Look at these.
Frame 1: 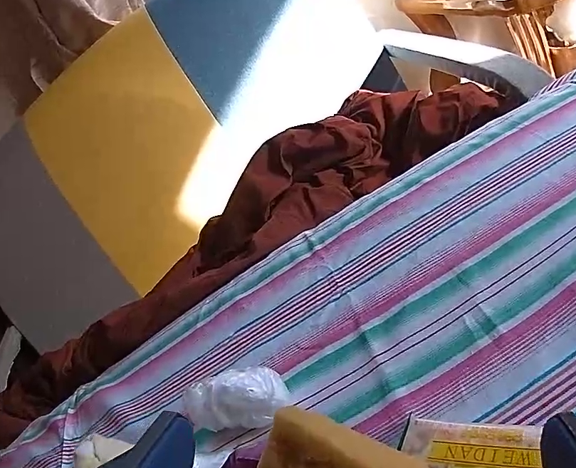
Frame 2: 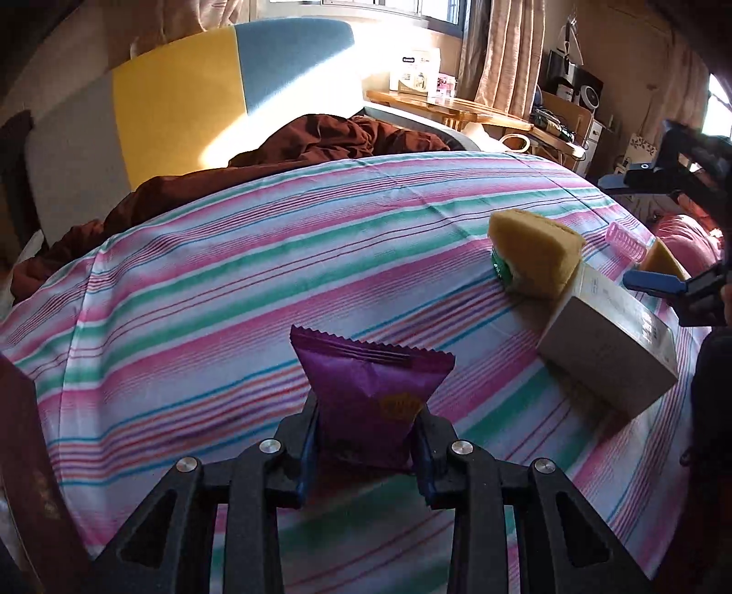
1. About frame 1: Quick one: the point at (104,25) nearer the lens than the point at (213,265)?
No.
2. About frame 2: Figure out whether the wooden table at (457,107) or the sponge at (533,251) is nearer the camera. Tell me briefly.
Pretty sure it's the sponge.
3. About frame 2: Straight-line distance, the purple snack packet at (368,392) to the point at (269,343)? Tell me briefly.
About 8.9 cm, straight-line.
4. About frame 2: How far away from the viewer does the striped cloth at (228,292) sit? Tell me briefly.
Its depth is about 17.5 cm.
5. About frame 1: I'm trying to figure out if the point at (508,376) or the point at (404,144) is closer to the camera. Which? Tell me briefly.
Should be the point at (508,376).
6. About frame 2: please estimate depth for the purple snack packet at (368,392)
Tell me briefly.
It's 8.2 cm away.
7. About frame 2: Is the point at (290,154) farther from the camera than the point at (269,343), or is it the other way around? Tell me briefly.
I think the point at (290,154).
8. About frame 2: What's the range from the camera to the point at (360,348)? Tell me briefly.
Looks like 8.4 cm.
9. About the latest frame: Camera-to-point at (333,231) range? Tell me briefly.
Roughly 22.5 cm from the viewpoint.
